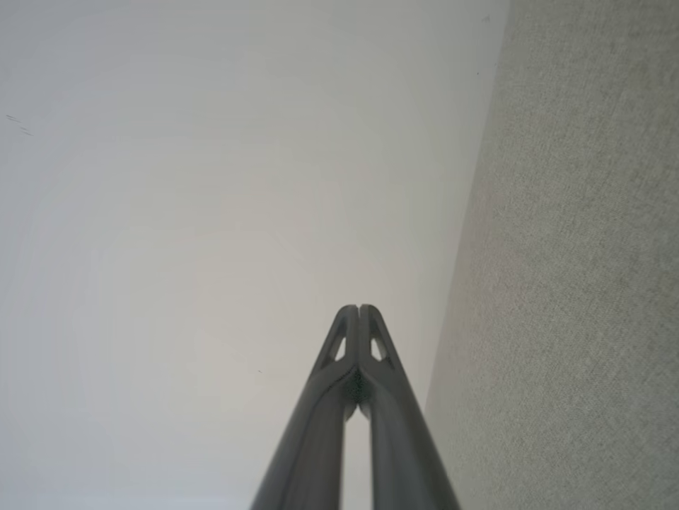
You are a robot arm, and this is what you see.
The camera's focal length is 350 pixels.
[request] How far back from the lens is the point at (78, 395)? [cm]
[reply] 82.9 cm
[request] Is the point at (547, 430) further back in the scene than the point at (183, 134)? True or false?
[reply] false
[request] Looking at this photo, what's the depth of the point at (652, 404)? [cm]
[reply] 13.2 cm
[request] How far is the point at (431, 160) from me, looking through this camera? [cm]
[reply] 56.4 cm
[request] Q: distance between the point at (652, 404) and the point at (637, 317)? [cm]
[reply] 3.5 cm
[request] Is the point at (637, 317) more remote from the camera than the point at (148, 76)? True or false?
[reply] false
